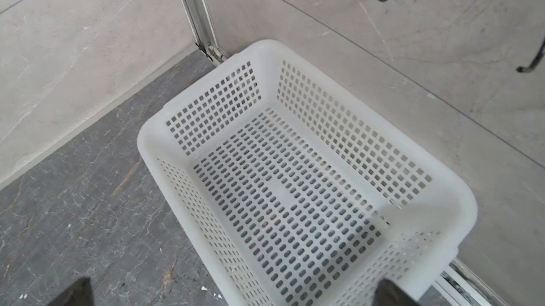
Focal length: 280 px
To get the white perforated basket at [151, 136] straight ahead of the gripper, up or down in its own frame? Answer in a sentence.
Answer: In the gripper's own frame, the vertical direction toward the white perforated basket at [151, 136] is down.
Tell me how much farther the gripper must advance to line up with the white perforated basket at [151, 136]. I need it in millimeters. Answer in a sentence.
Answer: Measured along the approach axis, the fingertips are short of the white perforated basket at [151, 136] by 301 mm.
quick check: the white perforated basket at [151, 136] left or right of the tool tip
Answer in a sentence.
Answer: From the hand's current position, the white perforated basket at [151, 136] is to the left.
